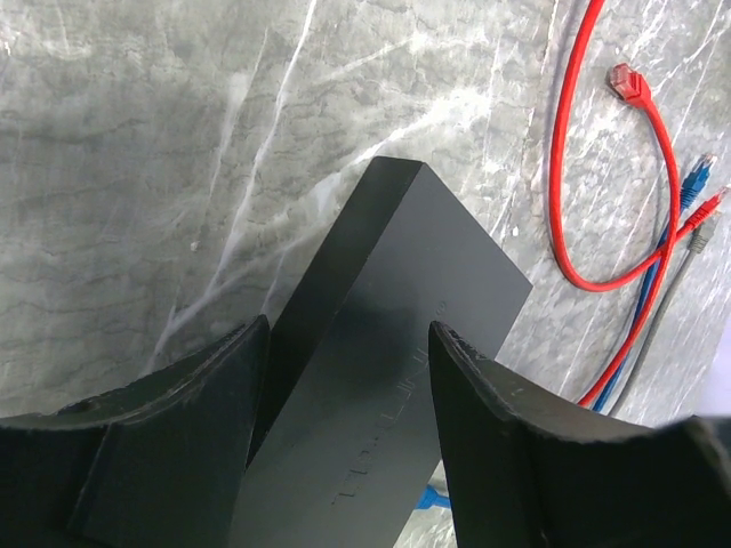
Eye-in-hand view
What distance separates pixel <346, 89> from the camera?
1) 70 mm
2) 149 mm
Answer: 2) 149 mm
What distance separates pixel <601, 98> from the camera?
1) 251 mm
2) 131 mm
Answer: 1) 251 mm
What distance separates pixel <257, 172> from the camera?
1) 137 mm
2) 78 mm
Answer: 1) 137 mm
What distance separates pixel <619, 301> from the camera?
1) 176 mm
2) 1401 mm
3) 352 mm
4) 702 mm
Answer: 3) 352 mm
